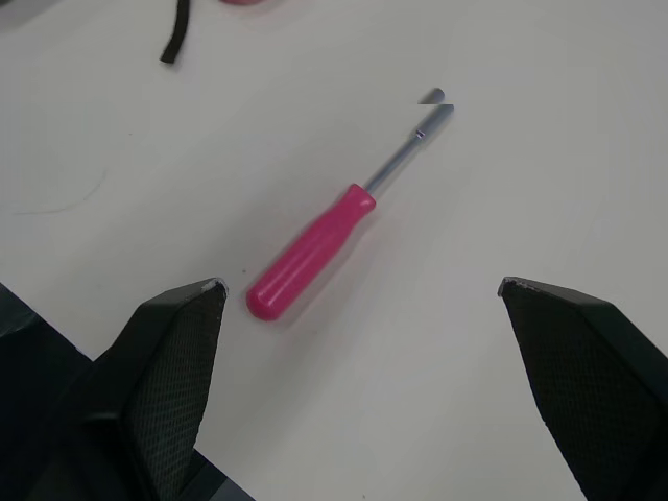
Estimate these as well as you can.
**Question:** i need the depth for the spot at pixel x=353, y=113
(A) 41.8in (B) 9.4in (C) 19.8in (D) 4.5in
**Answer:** B

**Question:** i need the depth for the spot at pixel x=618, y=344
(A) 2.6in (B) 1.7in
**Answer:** A

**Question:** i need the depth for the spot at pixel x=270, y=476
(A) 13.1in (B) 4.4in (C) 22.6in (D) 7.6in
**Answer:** D

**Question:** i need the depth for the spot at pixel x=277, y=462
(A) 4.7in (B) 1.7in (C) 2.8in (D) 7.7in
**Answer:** D

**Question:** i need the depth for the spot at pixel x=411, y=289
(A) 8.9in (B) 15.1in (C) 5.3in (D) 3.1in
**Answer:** A

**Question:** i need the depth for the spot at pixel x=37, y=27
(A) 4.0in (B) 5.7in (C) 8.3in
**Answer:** C

